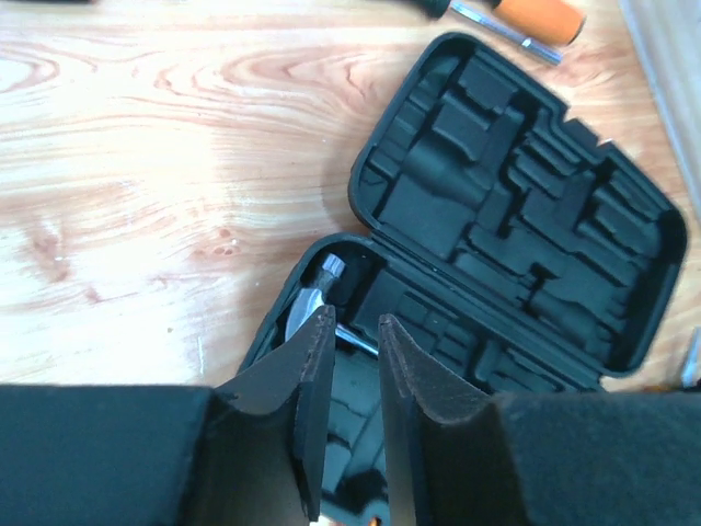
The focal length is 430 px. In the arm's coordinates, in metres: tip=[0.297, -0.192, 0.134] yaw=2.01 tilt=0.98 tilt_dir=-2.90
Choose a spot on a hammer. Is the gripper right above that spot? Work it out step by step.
Hammer: pixel (310, 298)
Spot straight below the gripper: (299, 310)
Offset right in the image ≈ 0.001 m
Offset up in the image ≈ 0.007 m
Image right, in the arm's axes = (cos(yaw), sin(yaw)) = (cos(2.01), sin(2.01)) = (-0.425, 0.905)
Image up, in the arm's axes = (-sin(yaw), cos(yaw)) = (-0.905, -0.425)
Move = offset right × image right + offset up × image up = 0.001 × (-0.425, 0.905) + 0.007 × (-0.905, -0.425) = (-0.007, -0.002) m
New position = tip + move = (0.297, -0.192) + (-0.007, -0.002) = (0.290, -0.194) m
Length of the move = √((-0.007)² + (-0.002)²) = 0.007 m
Lined up (within 0.02 m)? 0.007 < 0.02, so yes
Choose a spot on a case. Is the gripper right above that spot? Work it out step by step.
Case: pixel (524, 251)
Spot straight below the gripper: (299, 310)
Offset right in the image ≈ 0.146 m
Offset up in the image ≈ 0.043 m
Image right, in the arm's axes = (cos(yaw), sin(yaw)) = (cos(2.01), sin(2.01)) = (-0.425, 0.905)
Image up, in the arm's axes = (-sin(yaw), cos(yaw)) = (-0.905, -0.425)
Move = offset right × image right + offset up × image up = 0.146 × (-0.425, 0.905) + 0.043 × (-0.905, -0.425) = (-0.101, 0.114) m
New position = tip + move = (0.297, -0.192) + (-0.101, 0.114) = (0.196, -0.078) m
Length of the move = √((-0.101)² + 0.114²) = 0.152 m
Lined up (within 0.02 m)? 0.152 ≥ 0.02, so no
